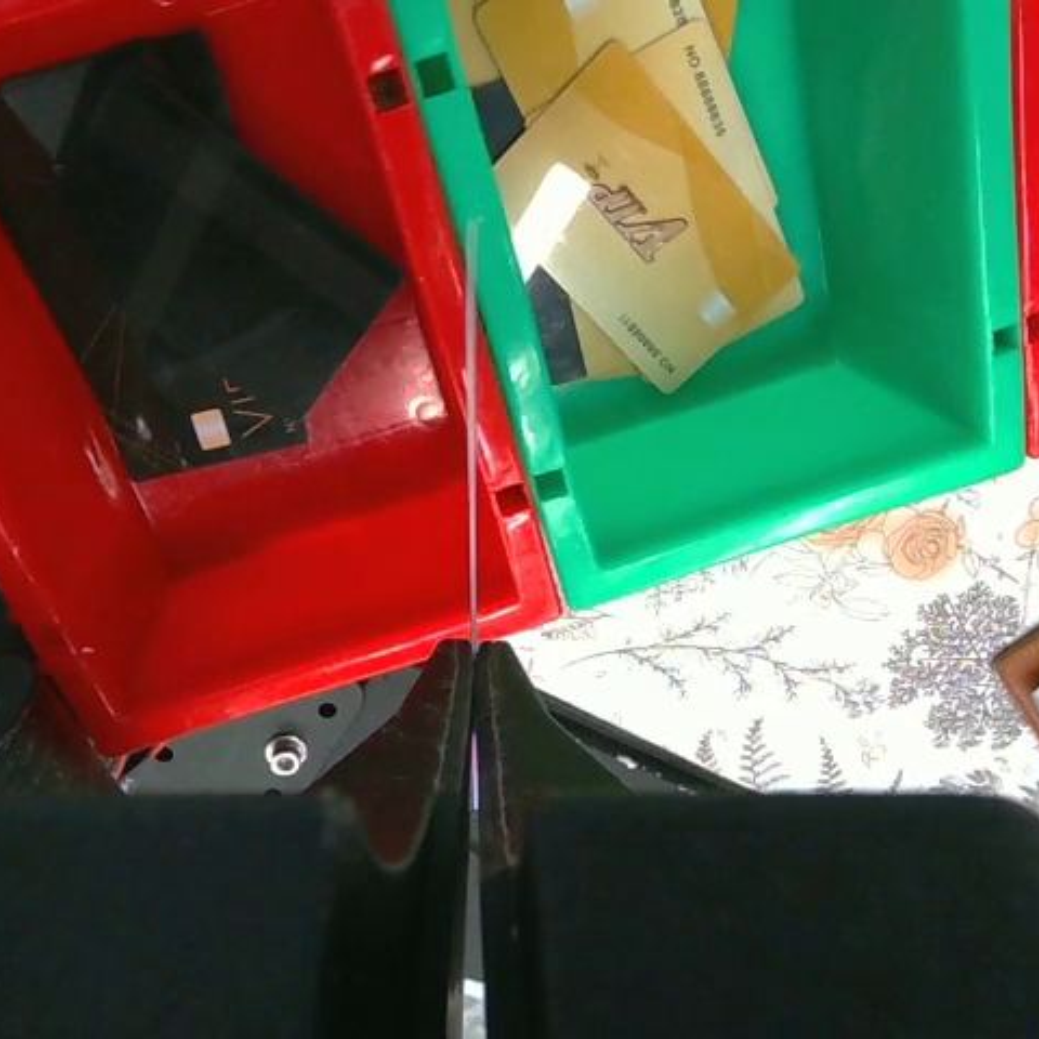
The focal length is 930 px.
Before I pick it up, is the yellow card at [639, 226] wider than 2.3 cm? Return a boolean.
True
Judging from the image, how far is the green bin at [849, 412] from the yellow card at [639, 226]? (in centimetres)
7.9
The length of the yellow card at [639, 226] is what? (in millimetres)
84
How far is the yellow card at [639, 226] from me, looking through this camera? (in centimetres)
26.2
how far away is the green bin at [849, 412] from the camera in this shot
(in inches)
10.2
